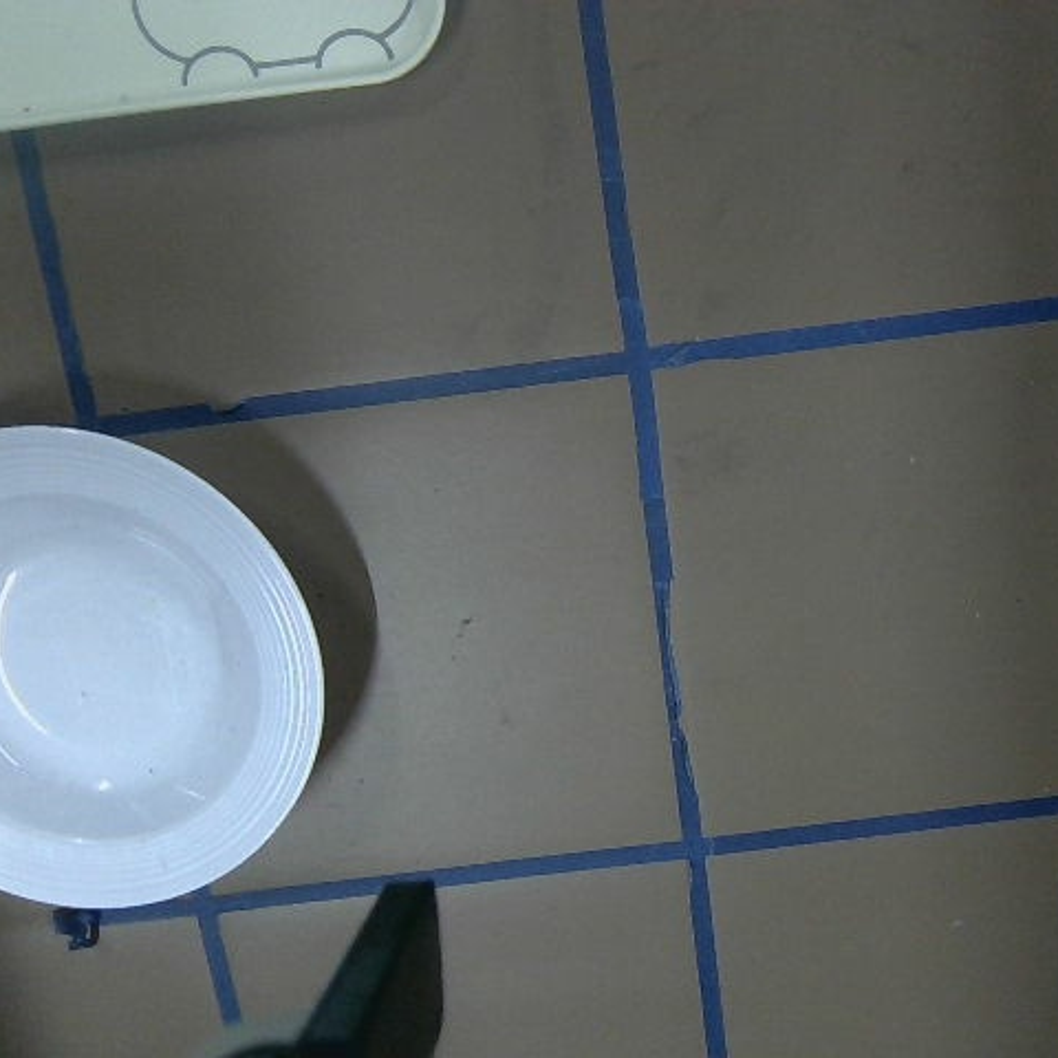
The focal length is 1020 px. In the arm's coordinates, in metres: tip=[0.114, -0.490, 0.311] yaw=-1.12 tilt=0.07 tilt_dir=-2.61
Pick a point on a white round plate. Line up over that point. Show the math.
White round plate: at (267, 664)
Spot straight below the gripper: (692, 546)
Gap right in the image ≈ -0.189 m
Gap up in the image ≈ -0.046 m
Image right, in the arm's axes = (cos(yaw), sin(yaw)) = (cos(-1.12), sin(-1.12)) = (0.436, -0.900)
Image up, in the arm's axes = (-sin(yaw), cos(yaw)) = (0.900, 0.436)
Move = gap right × image right + gap up × image up = -0.189 × (0.436, -0.900) + (-0.046) × (0.900, 0.436) = (-0.124, 0.150) m
Goal = tip + move = (0.114, -0.490) + (-0.124, 0.150) = (-0.010, -0.340) m
Length of the move = √((-0.124)² + 0.150²) = 0.195 m
Lined up before the move (within 0.02 m)? 0.195 ≥ 0.02, so no
